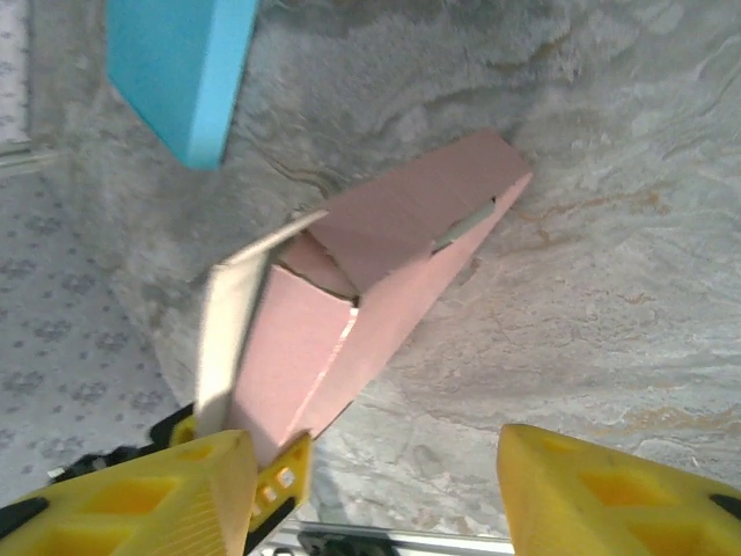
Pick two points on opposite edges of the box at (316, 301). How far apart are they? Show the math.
Real size ≈ 18.0 cm
Opposite edges: (201, 422), (478, 132)
Size in the image = √((478 - 201)² + (422 - 132)²) = 401 px
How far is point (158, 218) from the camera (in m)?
0.53
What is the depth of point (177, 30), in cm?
31.6
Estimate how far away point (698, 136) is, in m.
0.18
